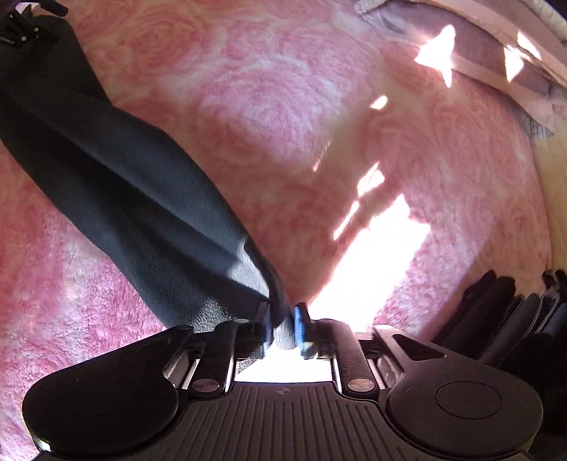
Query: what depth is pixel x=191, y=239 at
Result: 127 mm.
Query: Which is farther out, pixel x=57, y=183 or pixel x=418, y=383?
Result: Pixel x=57, y=183.
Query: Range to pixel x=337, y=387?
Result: 57 mm.
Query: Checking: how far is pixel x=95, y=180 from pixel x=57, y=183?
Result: 32 mm.
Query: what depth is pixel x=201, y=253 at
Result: 127 mm.
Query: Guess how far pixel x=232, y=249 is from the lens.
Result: 126 mm.
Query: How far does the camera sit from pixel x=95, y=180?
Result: 125 mm.
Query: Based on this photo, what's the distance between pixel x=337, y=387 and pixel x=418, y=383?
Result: 20 mm.
